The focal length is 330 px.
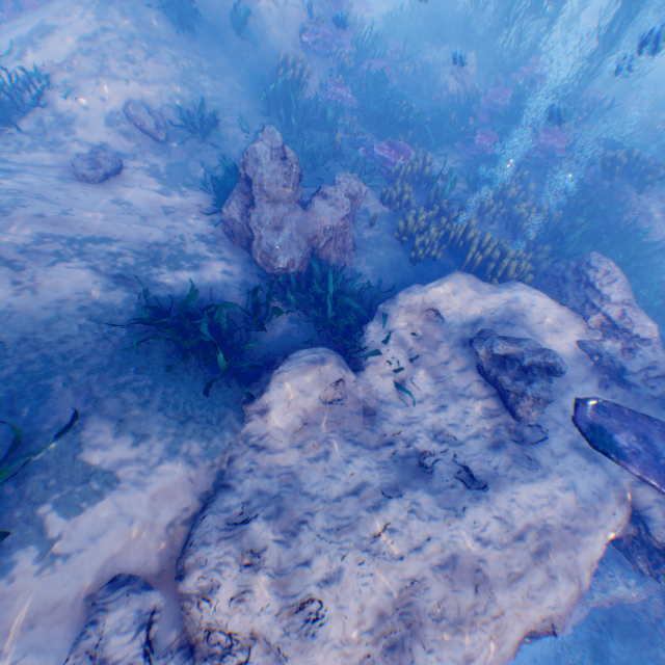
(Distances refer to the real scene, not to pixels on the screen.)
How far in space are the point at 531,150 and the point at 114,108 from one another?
12.4 metres

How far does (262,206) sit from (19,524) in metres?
5.68

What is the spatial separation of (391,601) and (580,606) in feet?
24.5

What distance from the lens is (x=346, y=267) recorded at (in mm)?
7805

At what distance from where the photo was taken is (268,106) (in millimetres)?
9977

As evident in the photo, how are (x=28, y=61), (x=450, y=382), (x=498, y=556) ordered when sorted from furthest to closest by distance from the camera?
(x=28, y=61) → (x=450, y=382) → (x=498, y=556)

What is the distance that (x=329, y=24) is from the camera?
493 inches

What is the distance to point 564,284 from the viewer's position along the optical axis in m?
7.47

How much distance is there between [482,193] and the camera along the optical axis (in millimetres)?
9492

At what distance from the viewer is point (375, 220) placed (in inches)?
339

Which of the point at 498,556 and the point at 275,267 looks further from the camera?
the point at 275,267

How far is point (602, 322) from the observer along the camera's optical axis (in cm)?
679

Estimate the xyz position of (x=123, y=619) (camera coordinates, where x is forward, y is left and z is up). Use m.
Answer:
(3.37, 2.12, -2.91)

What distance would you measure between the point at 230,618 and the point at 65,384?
3402 mm

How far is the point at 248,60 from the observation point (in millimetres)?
10773

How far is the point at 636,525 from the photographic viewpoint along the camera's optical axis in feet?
16.8

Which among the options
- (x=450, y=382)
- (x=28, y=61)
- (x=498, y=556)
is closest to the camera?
(x=498, y=556)

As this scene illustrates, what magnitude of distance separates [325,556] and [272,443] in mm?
1585

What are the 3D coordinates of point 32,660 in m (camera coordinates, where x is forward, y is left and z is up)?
(3.00, 2.70, -2.95)

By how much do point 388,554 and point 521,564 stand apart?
177 cm

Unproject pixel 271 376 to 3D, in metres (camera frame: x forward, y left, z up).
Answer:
(5.34, 0.98, -0.71)

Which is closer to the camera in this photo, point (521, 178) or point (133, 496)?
point (133, 496)

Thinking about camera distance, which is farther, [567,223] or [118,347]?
[567,223]
